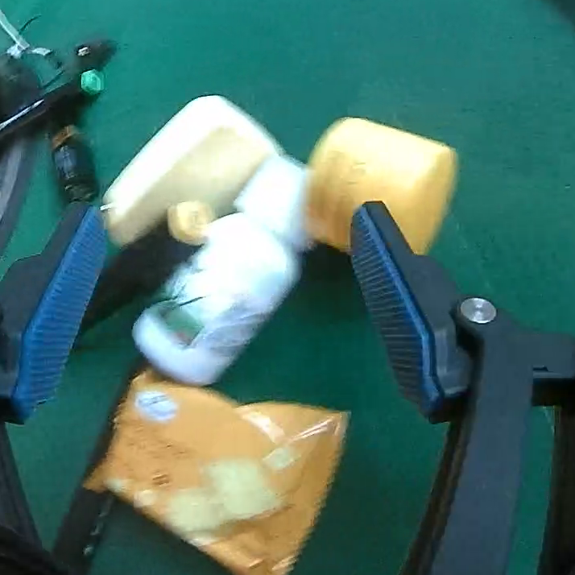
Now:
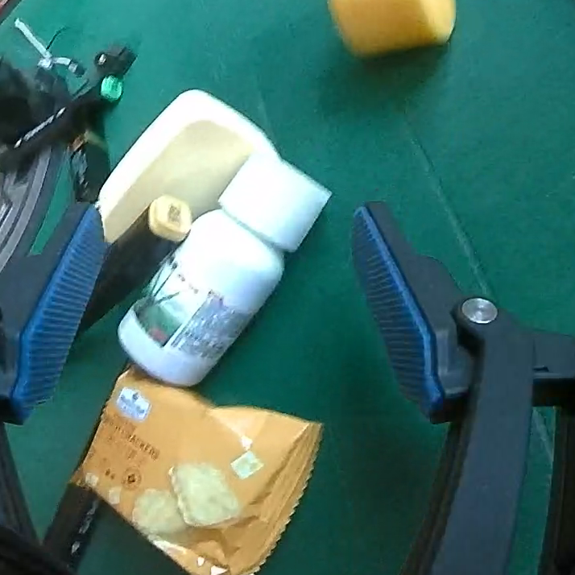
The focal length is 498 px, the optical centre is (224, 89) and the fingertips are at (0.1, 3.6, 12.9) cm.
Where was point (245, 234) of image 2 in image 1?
[264, 237]
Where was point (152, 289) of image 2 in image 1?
[171, 292]
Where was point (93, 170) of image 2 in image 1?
[80, 166]
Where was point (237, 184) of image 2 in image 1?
[254, 187]
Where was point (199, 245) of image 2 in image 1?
[219, 248]
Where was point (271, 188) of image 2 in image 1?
[288, 191]
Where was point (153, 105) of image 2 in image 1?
[138, 100]
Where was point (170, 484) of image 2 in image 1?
[205, 482]
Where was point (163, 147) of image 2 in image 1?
[181, 153]
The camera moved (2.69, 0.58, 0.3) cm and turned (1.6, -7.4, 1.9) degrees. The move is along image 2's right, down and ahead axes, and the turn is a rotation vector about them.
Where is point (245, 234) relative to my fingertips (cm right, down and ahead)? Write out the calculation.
In image 1: (264, 237)
Lens distortion: small
Corrected for the turn = (264, 237) rotated by (-1.6, 7.4, -1.9) degrees = (336, 253)
Disparity in x = 336 − 245 = 91 px
Pixels from centre = 336 − 224 = 112 px
Depth = (focal length × move right − pixels from centre × move ahead) ÷ disparity = (498 × 2.69 − 112 × 0.3) ÷ 91 = (1339.62 − 33.6) ÷ 91 = 1306.02 ÷ 91 = 14.4 cm
Right of the camera = (x − centre x) × depth ÷ focal length = (245 − 224) × 14.4 ÷ 498 = 0.6 cm
Down from the camera = (y − centre y) × depth ÷ focal length = (234 − 89) × 14.4 ÷ 498 = 4.2 cm
From the fingertips = (right, down, depth) − fingertips = (0.6, 4.2, 14.4) − (0.1, 3.6, 12.9) = (0.5, 0.6, 1.5) cm
Is that point where the fingertips would close? maybe
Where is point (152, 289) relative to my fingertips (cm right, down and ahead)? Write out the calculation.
In image 1: (171, 292)
Lens distortion: noticeable, but triangulation still works here
Corrected for the turn = (171, 292) rotated by (-1.6, 7.4, -1.9) degrees = (242, 308)
Disparity in x = 242 − 152 = 90 px
Pixels from centre = 242 − 224 = 18 px
Depth = (focal length × move right − pixels from centre × move ahead) ÷ disparity = (498 × 2.69 − 18 × 0.3) ÷ 90 = (1339.62 − 5.4) ÷ 90 = 1334.22 ÷ 90 = 14.8 cm
Right of the camera ≈ -2.3 cm
Down from the camera ≈ 6.3 cm
From the fingertips = (right, down, depth) − fingertips = (-2.3, 6.3, 14.8) − (0.1, 3.6, 12.9) = (-2.4, 2.7, 1.9) cm
Is that point where the fingertips would close? no
